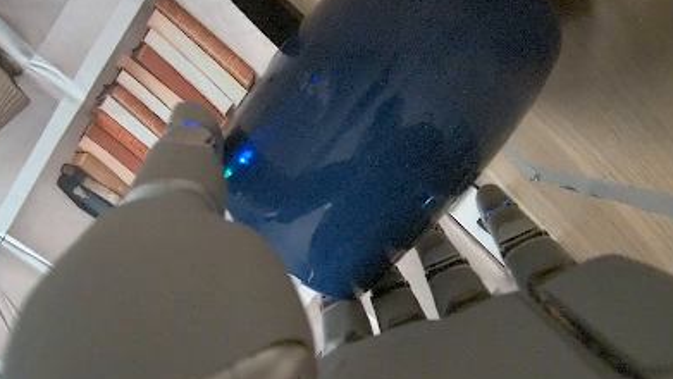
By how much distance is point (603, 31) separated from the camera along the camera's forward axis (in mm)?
125

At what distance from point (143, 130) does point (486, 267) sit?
0.485 metres

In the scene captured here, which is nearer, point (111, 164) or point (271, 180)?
point (271, 180)

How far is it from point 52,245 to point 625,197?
23.07 inches

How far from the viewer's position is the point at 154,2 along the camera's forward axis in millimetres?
446

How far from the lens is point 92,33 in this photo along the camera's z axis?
0.444 metres

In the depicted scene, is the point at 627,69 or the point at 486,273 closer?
the point at 627,69

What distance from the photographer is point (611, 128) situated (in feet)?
0.530

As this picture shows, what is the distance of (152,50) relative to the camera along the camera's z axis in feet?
1.491

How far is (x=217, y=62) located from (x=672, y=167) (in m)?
0.421

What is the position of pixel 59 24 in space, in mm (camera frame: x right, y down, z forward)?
(-302, -161, 440)

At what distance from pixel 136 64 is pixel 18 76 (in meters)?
0.130

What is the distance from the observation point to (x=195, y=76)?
0.456 metres

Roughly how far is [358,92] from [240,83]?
383mm

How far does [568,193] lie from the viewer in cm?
26.1

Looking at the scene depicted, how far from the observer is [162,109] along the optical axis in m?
0.462

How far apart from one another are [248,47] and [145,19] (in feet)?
0.382

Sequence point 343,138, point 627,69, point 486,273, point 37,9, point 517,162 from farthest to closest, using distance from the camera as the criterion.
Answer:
1. point 486,273
2. point 37,9
3. point 517,162
4. point 627,69
5. point 343,138

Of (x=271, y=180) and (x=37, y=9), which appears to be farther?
(x=37, y=9)

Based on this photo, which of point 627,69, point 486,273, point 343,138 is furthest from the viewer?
point 486,273

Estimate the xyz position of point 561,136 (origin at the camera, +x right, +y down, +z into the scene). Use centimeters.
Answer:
(11.9, -2.4, 20.3)

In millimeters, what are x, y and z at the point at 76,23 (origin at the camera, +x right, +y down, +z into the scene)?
(-284, -164, 441)

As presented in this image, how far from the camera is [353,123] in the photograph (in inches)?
3.92
